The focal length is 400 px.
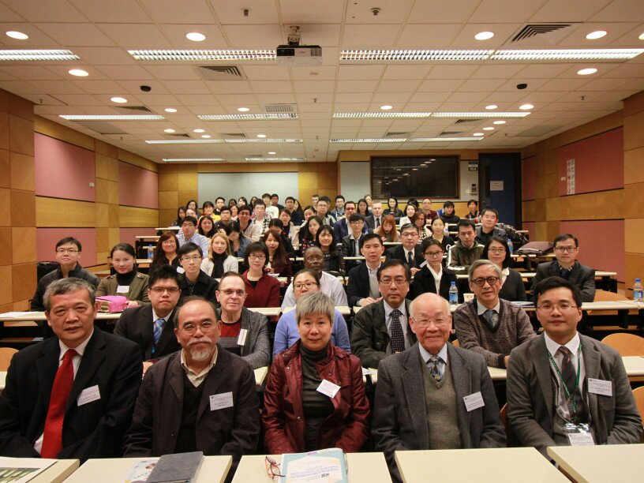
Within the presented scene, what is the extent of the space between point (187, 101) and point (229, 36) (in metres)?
2.89

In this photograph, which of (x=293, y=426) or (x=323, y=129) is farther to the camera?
(x=323, y=129)

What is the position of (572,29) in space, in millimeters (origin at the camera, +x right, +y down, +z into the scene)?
(3149, -2663, 4980)

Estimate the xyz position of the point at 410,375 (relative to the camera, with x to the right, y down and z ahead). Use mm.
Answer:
(464, 699, 2070)

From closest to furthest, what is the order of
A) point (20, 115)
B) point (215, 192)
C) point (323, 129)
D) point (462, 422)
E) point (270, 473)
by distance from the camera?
1. point (270, 473)
2. point (462, 422)
3. point (20, 115)
4. point (323, 129)
5. point (215, 192)

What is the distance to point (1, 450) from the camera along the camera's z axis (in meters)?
1.94

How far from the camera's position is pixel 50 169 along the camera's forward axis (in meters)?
8.95

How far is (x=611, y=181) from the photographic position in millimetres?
9242

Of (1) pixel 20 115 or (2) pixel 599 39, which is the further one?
(1) pixel 20 115

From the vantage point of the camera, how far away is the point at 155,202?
15.0 metres

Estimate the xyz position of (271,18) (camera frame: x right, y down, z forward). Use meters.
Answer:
(-0.58, -2.60, 4.61)

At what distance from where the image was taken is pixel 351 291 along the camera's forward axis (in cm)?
442

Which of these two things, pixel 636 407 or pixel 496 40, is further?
pixel 496 40

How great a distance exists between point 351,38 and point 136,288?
4.03m

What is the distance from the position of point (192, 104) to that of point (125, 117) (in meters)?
2.00

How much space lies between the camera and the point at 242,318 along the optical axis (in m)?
2.98

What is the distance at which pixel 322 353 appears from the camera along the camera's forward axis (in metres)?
2.28

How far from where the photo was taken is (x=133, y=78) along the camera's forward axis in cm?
636

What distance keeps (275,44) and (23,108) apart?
17.6 feet

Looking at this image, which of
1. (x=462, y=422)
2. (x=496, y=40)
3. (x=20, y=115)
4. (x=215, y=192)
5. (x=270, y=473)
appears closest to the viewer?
(x=270, y=473)

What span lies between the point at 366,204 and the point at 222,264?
18.4ft

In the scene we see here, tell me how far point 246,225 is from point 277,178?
8384 millimetres

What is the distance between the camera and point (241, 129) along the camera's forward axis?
9.81 metres
